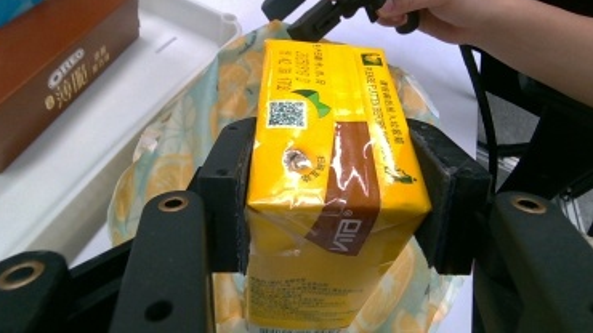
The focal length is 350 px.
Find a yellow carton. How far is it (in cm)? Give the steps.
Position in the image: (340, 205)
Opposite edges: (249, 185), (423, 185)
Size in the image = 423 - 249 = 174 px
Real size ≈ 4.1 cm
Depth = focal length * real size / size in the image = 350 * 4.1 / 174 = 8.2 cm
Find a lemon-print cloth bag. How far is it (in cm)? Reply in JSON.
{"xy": [406, 306], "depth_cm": 18.3}
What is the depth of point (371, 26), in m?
0.490
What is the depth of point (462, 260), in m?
0.079
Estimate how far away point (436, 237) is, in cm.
7.8
